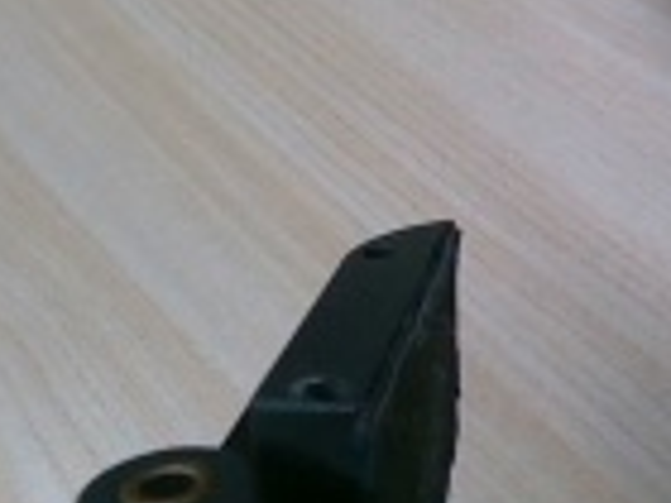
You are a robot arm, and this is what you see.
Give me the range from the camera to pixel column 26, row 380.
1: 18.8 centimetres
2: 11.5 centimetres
1
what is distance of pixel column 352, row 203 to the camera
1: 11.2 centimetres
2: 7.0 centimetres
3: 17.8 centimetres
3
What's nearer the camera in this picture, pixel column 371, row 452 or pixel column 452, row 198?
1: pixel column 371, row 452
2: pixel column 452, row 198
1
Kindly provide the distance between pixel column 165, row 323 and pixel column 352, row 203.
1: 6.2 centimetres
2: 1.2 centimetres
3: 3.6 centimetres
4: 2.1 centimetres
3
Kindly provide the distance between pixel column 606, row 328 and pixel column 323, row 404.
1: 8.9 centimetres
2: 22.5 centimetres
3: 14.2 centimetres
1
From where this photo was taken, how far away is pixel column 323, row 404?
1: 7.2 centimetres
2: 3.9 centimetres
1
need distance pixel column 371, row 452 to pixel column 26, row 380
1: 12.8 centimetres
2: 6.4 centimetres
1
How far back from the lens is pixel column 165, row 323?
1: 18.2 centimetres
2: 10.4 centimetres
1
